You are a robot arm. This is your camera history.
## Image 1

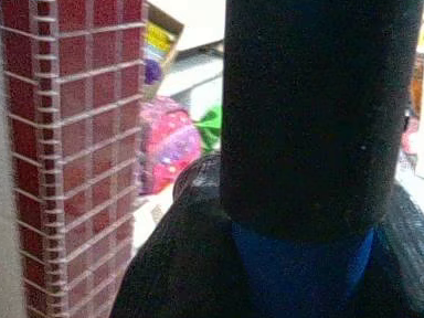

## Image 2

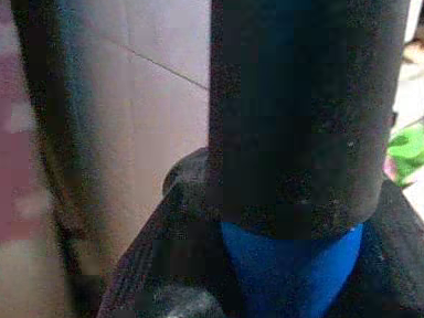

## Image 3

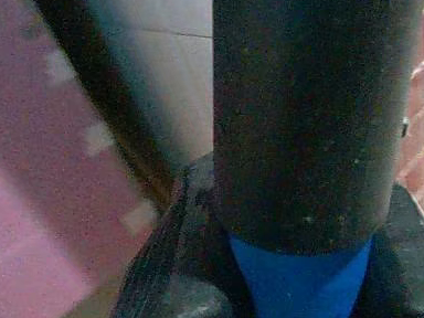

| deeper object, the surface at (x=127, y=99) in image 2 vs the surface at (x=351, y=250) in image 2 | The surface at (x=127, y=99) in image 2. |
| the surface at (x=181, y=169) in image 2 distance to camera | 3.3 in. |
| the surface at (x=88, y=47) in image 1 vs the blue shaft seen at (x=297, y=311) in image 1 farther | The surface at (x=88, y=47) in image 1. |
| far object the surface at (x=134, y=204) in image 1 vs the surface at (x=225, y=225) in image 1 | The surface at (x=134, y=204) in image 1. |
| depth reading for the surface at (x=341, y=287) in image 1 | 2.4 in. |
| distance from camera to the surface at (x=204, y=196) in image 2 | 2.8 in. |
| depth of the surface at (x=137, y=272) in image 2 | 2.5 in. |
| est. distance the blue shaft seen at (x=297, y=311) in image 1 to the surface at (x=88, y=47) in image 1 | 19.4 in. |
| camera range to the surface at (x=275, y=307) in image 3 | 2.4 in. |
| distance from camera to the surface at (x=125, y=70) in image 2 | 23.6 in. |
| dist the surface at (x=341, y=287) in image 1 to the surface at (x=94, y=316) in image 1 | 28.9 in. |
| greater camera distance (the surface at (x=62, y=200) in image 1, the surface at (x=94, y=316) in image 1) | The surface at (x=94, y=316) in image 1. |
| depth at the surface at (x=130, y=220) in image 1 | 28.6 in. |
